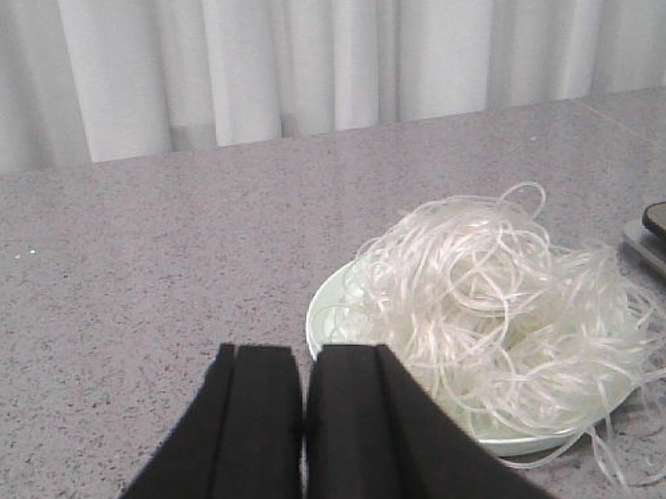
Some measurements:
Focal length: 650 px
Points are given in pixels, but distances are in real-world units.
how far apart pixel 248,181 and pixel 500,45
~33.3 cm
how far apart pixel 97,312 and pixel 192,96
~33.3 cm
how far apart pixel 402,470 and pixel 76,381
~34.1 cm
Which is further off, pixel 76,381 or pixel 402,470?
pixel 76,381
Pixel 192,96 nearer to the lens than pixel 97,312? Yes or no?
no
